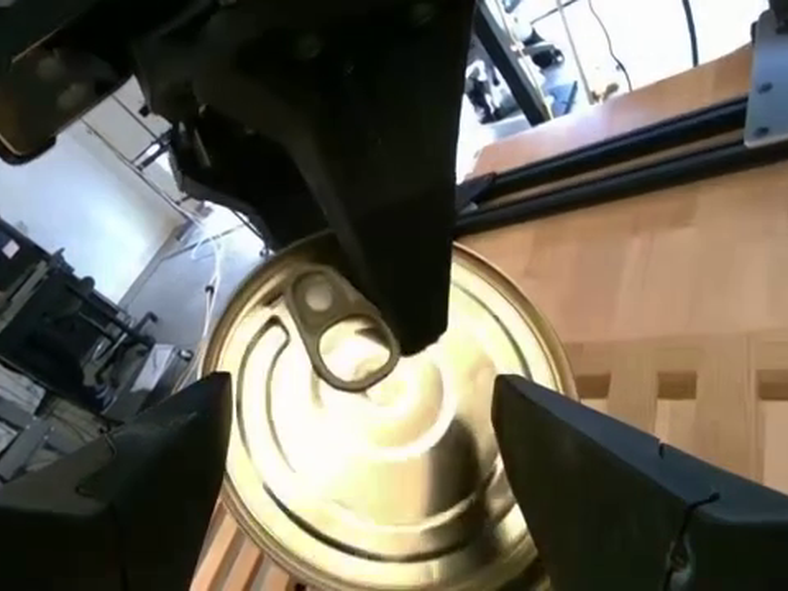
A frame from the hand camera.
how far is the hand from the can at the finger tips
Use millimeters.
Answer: 26 millimeters
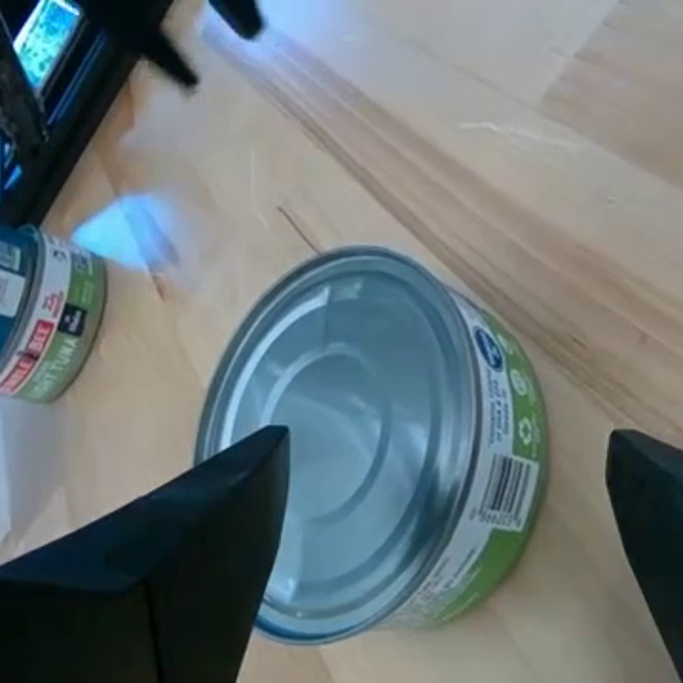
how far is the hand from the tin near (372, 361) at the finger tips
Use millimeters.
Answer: 29 millimeters
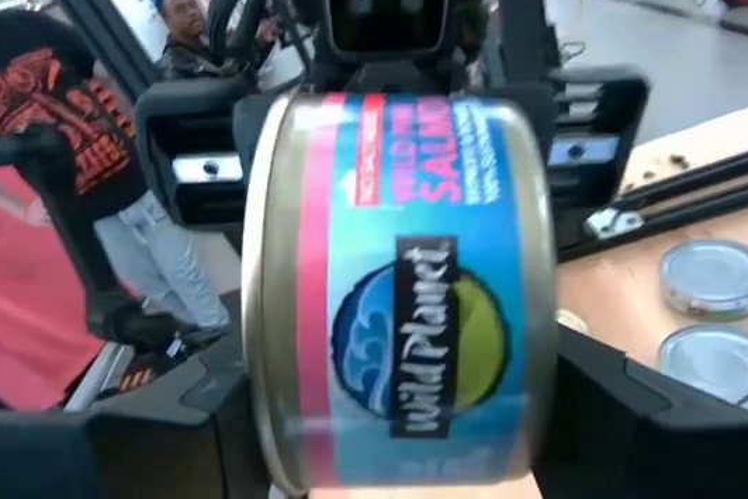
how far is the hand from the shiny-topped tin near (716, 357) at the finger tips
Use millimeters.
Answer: 400 millimeters
